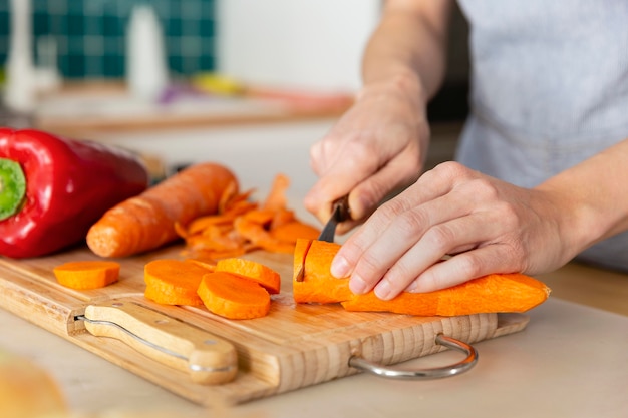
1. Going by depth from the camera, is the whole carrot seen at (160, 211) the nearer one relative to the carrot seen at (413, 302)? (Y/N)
N
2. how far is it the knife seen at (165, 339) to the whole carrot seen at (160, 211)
approx. 246 mm
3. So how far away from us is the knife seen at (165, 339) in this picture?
approx. 808 mm
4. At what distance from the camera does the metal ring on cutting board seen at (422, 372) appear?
approx. 783 mm
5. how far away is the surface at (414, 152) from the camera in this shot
approx. 1054 mm
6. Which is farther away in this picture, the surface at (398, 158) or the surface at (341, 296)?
the surface at (398, 158)
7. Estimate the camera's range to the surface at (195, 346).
approx. 789 mm
